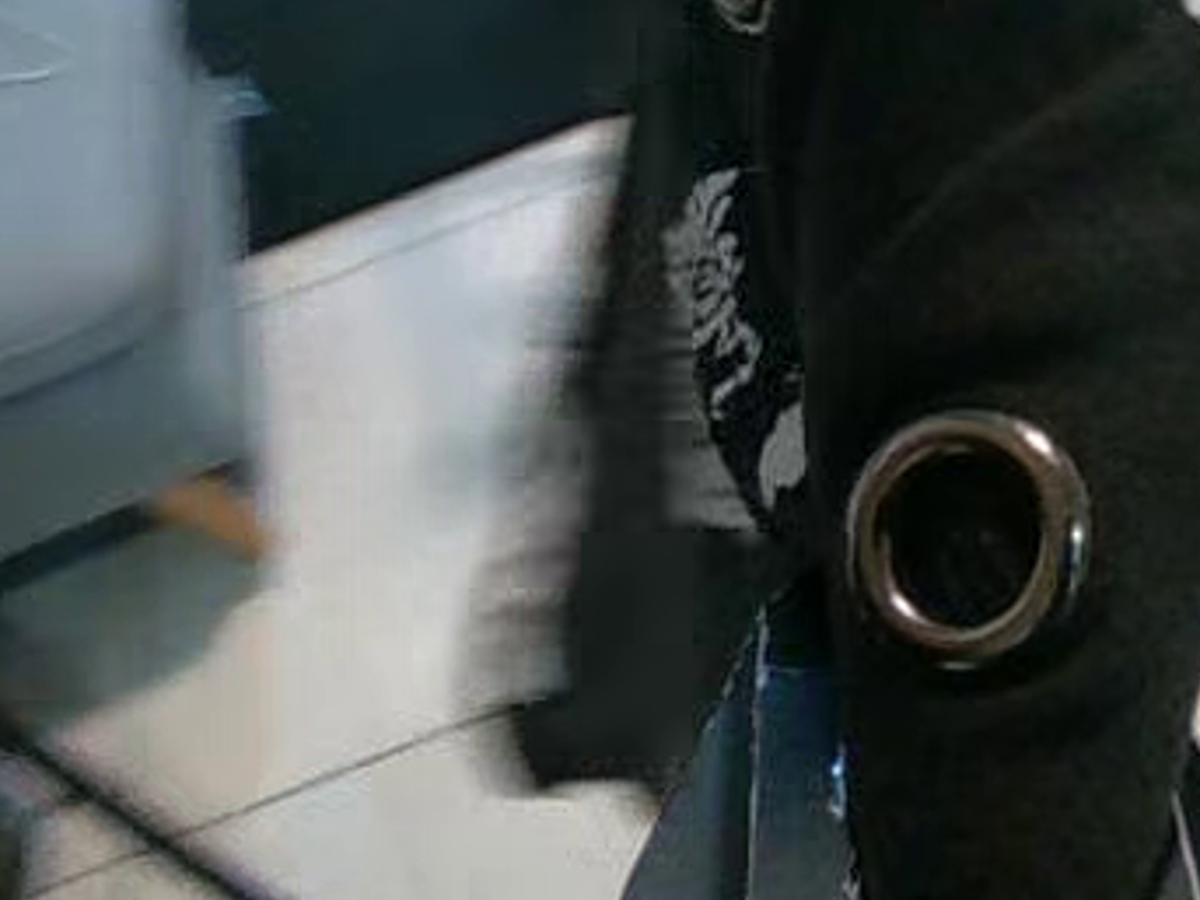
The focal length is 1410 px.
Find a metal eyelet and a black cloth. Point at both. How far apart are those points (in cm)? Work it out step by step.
Metal eyelet: pixel (963, 435), depth ≈ 6.5 cm
Black cloth: pixel (981, 173), depth ≈ 6.8 cm
Difference in the image plane ≈ 1.3 cm
Depth difference = 6.8 - 6.5 = 0.3 cm
Total distance = √(difference in the image plane² + depth difference²) = √(1.3² + 0.3²) = 1.3 cm
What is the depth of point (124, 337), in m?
0.847
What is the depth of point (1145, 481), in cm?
6.4
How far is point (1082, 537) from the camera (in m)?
0.063
